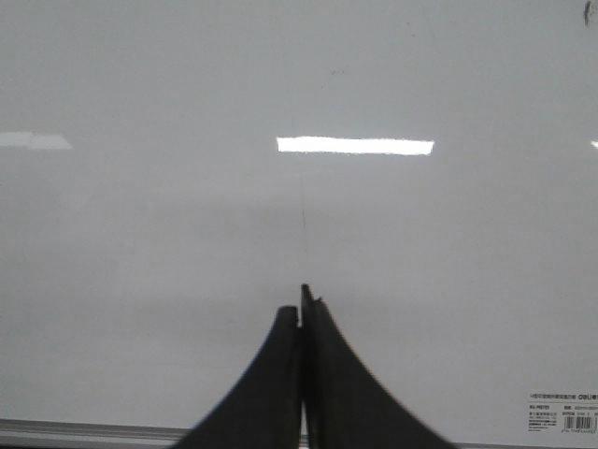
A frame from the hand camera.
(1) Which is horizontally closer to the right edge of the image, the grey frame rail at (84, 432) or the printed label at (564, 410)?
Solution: the printed label
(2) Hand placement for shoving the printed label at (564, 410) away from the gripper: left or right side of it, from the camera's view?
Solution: left
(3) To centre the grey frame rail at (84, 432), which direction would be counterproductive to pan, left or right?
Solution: right
